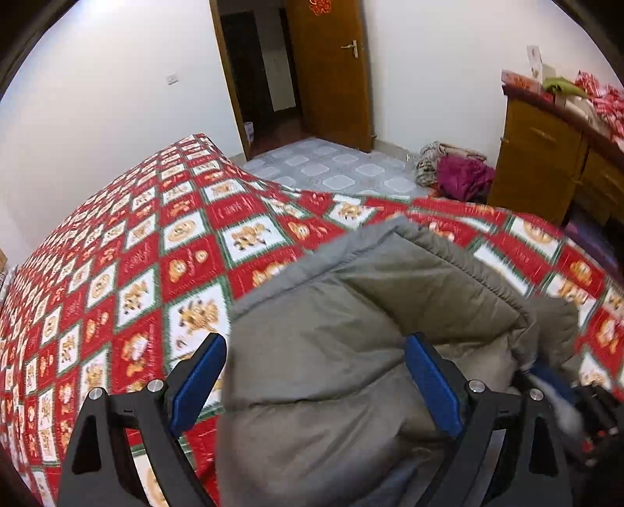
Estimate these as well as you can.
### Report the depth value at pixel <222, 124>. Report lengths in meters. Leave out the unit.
1.680

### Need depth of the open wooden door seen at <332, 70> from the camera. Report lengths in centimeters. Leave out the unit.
149.2

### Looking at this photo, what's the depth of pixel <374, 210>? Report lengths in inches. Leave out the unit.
13.9

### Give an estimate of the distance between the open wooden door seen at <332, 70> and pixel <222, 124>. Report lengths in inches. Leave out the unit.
40.6

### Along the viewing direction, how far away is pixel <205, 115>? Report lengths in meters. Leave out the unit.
1.538

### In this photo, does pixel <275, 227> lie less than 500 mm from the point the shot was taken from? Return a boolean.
true

